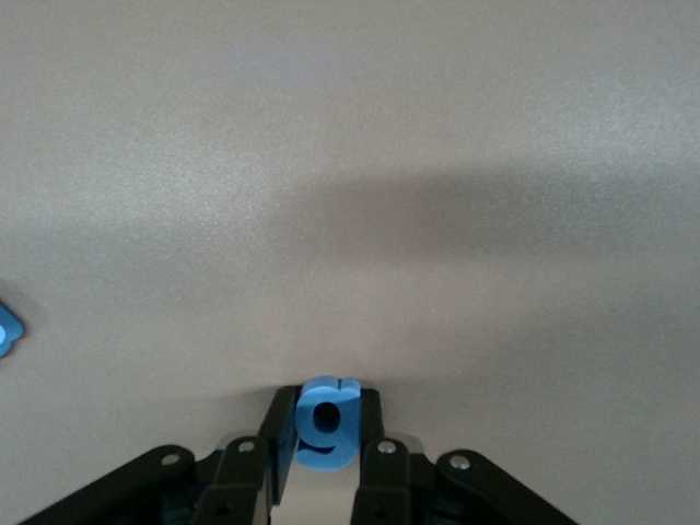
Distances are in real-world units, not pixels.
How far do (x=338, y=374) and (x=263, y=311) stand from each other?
0.036 metres

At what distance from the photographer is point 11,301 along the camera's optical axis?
15.6cm

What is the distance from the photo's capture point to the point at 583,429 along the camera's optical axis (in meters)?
0.156

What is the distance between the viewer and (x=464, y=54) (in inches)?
5.42

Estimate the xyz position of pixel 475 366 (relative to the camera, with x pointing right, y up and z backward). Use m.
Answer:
(0.044, -0.036, -0.154)

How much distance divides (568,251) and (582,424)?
0.216 ft

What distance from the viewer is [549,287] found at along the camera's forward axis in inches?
5.85

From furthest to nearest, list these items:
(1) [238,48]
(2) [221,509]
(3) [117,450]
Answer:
(3) [117,450], (1) [238,48], (2) [221,509]

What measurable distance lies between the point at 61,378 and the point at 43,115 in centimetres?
9.6

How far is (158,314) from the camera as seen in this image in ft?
0.507

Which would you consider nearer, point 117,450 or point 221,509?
point 221,509

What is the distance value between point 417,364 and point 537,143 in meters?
0.087

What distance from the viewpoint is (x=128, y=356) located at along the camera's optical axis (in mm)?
157

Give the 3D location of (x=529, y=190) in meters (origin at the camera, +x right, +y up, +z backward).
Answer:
(0.060, 0.026, -0.144)

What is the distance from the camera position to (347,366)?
0.155m

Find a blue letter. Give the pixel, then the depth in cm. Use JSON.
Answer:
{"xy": [325, 420], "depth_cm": 15.6}

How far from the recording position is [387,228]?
0.147 metres

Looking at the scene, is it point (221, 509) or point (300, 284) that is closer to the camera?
point (221, 509)
